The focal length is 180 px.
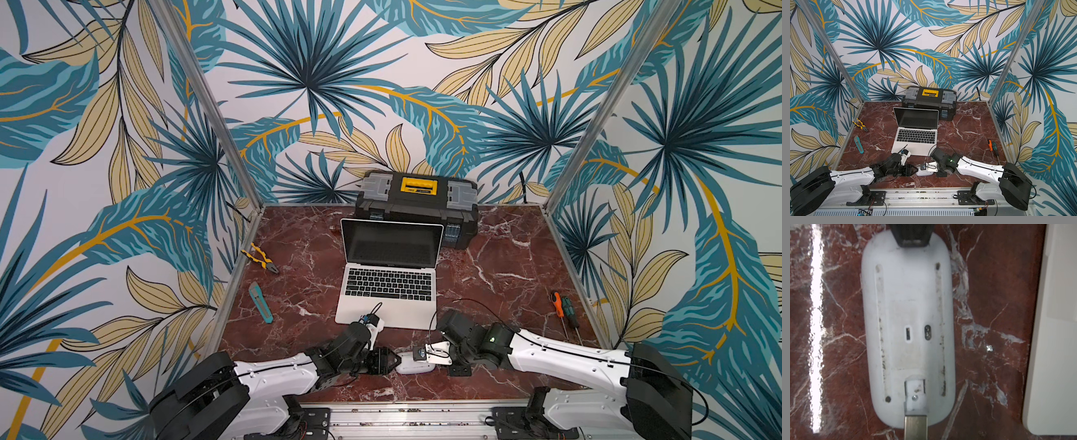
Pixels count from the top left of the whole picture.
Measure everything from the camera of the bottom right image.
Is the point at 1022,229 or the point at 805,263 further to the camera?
the point at 1022,229

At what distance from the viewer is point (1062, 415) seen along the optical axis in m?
0.150

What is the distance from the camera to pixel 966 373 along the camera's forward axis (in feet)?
0.457

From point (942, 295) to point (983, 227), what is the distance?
0.071 meters

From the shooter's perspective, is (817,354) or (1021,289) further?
(1021,289)

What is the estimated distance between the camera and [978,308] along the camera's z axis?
0.143 m

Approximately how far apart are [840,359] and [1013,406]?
0.138 meters

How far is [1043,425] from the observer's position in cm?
14.5

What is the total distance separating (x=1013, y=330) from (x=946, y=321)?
7.1 cm

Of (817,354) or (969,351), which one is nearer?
(817,354)

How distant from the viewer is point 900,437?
0.407 ft

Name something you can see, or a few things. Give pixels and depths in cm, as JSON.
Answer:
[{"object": "mouse", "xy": [906, 326], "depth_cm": 10.2}]

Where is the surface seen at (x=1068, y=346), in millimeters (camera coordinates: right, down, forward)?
(104, 11, 153)

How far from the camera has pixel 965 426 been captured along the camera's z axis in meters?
0.139

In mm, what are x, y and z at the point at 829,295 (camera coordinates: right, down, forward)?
(-68, -22, 114)

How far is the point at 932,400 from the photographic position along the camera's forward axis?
105 millimetres

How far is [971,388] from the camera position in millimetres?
140

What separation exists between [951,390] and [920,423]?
0.093 ft
